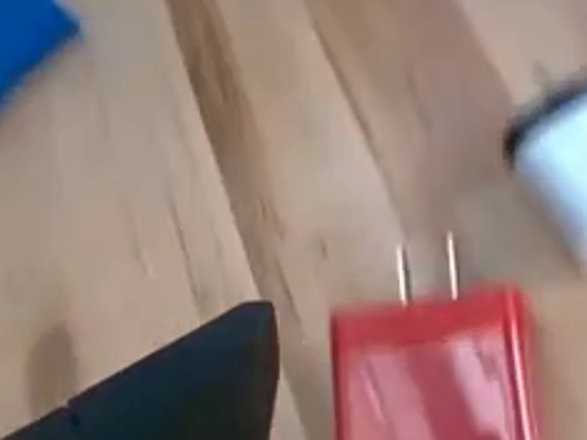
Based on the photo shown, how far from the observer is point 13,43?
0.949 feet

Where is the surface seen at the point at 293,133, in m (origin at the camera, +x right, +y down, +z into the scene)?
(0.001, -0.026, 0.249)

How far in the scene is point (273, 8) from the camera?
26.9cm

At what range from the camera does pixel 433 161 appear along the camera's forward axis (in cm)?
22.6

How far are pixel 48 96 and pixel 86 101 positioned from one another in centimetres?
1.6

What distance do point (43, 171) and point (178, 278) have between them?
6.8 cm

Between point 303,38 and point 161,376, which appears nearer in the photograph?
point 161,376

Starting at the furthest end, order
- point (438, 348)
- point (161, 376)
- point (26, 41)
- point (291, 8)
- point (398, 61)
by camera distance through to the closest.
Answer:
1. point (26, 41)
2. point (291, 8)
3. point (398, 61)
4. point (438, 348)
5. point (161, 376)

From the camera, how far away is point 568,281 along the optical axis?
198mm

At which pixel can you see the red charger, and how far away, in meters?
(440,421), 0.173 meters

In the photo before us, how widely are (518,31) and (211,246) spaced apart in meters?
0.110

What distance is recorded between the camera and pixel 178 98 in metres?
0.271

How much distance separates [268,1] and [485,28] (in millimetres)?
76

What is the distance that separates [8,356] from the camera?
26.1 cm

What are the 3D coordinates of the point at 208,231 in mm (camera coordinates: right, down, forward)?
(-24, 3, 248)

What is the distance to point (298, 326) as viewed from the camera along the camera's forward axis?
225 millimetres

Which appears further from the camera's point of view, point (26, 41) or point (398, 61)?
point (26, 41)

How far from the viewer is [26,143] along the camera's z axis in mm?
291
